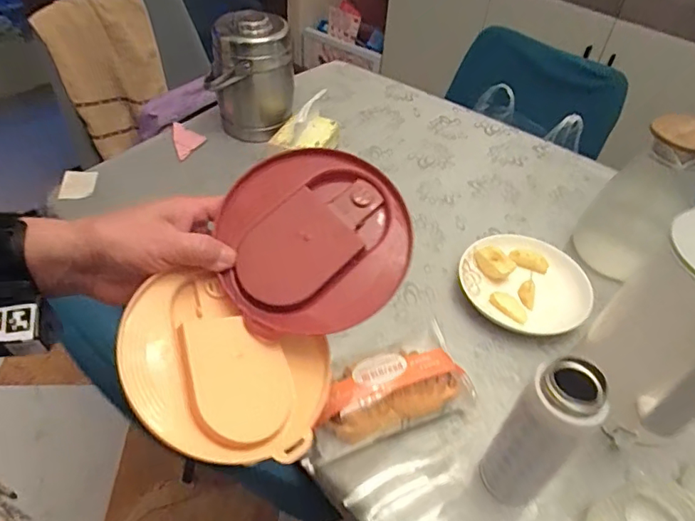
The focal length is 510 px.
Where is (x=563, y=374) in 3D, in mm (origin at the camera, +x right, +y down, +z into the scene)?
(184, 97, 435)

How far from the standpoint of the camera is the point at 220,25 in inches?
36.95

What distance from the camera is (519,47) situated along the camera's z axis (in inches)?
47.86

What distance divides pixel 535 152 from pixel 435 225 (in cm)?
34.2

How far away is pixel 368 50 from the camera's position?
2.28 metres

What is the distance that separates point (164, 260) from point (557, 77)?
3.690 feet

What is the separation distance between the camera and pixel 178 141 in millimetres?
959

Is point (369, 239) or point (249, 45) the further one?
point (249, 45)

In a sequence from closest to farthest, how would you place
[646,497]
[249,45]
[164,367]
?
[164,367] < [646,497] < [249,45]

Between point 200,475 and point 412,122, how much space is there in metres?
1.00

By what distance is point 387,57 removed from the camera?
2.11 meters

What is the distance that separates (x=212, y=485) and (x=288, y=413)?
3.514ft

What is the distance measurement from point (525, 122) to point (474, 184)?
0.41 m

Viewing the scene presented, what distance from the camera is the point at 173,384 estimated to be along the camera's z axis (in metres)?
0.33

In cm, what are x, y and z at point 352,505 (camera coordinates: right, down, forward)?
(0.5, 25.2, 52.6)

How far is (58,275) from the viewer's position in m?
0.34

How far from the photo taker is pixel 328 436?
0.55 meters

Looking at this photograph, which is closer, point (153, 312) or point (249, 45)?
point (153, 312)

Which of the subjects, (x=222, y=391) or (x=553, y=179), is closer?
(x=222, y=391)

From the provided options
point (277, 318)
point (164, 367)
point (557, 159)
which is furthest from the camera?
point (557, 159)

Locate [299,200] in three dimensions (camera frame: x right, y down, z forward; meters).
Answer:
(-0.037, -0.047, 0.397)

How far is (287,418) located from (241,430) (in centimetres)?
3.3

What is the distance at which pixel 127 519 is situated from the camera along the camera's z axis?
1.21 meters
